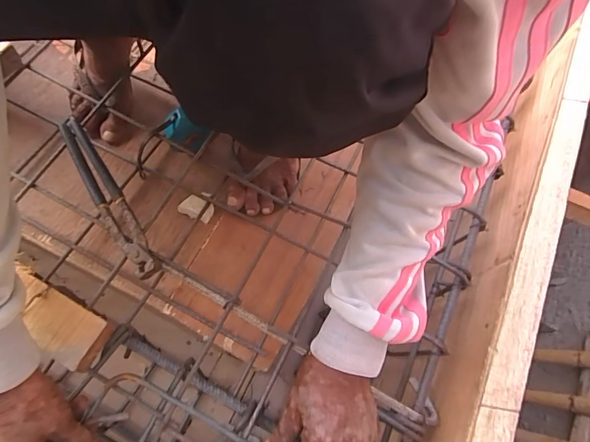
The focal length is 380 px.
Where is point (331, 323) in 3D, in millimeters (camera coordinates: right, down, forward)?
(34, 97, 366)

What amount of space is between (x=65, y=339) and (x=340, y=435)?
286mm

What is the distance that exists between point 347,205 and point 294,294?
16.8cm

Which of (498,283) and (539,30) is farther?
(498,283)

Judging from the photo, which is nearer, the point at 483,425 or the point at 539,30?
the point at 539,30

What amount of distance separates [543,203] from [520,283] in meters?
0.124

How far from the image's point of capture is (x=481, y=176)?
35.8 centimetres

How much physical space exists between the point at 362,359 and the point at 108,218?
1.105 feet

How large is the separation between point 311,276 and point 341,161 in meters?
0.194

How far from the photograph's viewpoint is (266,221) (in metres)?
0.562

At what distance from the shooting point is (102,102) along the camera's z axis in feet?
1.753

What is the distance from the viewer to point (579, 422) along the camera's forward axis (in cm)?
157.3

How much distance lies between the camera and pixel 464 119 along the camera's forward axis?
293mm

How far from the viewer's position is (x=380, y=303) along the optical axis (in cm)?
36.3

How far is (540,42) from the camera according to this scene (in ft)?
0.806

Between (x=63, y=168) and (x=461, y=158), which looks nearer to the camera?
(x=461, y=158)

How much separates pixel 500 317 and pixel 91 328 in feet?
1.493

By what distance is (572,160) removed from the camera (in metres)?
0.568

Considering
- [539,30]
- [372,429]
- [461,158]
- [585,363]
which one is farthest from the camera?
[585,363]

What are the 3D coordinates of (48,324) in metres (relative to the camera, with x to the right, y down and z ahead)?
(-0.256, 0.108, 0.373)

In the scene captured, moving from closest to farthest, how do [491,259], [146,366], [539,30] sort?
[539,30], [491,259], [146,366]

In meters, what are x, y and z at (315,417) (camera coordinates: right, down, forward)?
(0.018, 0.179, 0.351)

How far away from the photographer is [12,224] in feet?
1.039
